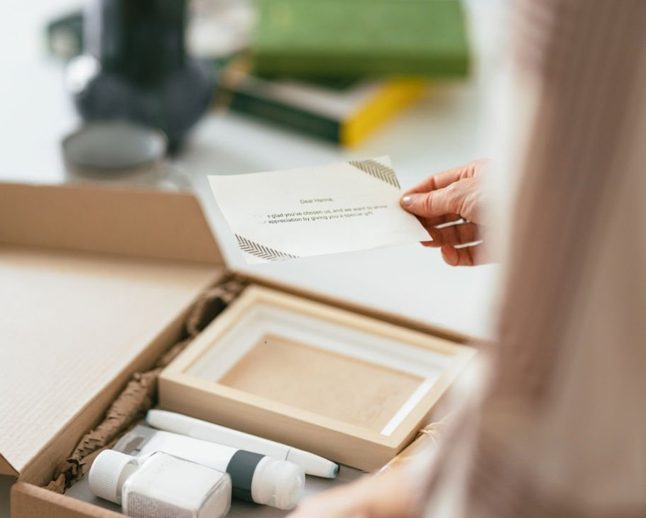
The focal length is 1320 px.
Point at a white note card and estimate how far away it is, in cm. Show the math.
Location: (315, 210)
Opposite edges: (221, 210), (413, 217)
Apparent size = √((413 - 221)² + (217 - 210)²) = 192 px
Physical size ≈ 12.7 cm
Distance from the camera = focal length × physical size / apparent size = 1320 × 12.7 / 192 = 87.3 cm
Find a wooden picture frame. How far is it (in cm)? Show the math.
Location: (312, 377)
Opposite edges: (170, 364), (446, 388)
Apparent size = √((446 - 170)² + (388 - 364)²) = 277 px
Physical size ≈ 19.0 cm
Distance from the camera = focal length × physical size / apparent size = 1320 × 19.0 / 277 = 90.5 cm
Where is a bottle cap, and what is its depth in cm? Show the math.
Location: (277, 483)
Opposite edges: (253, 479), (304, 487)
Apparent size = √((304 - 253)² + (487 - 479)²) = 52 px
Physical size ≈ 3.2 cm
Distance from the camera = focal length × physical size / apparent size = 1320 × 3.2 / 52 = 81.2 cm
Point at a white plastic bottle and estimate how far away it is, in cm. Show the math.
Location: (228, 460)
Opposite edges: (124, 435), (303, 490)
Apparent size = √((303 - 124)² + (490 - 435)²) = 187 px
Physical size ≈ 11.4 cm
Distance from the camera = focal length × physical size / apparent size = 1320 × 11.4 / 187 = 80.5 cm
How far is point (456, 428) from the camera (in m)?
0.647
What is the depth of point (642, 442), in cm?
61.4
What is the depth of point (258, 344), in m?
0.943
